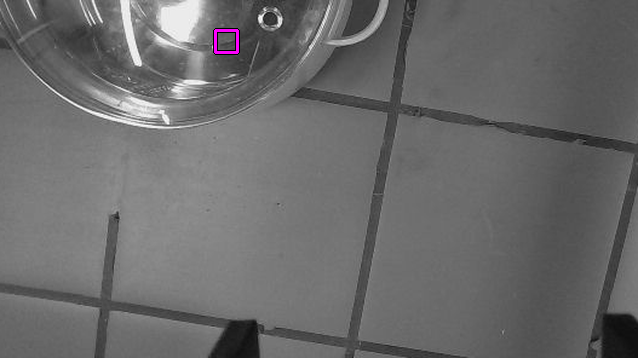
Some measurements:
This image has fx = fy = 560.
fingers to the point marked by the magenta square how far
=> 32.3 centimeters
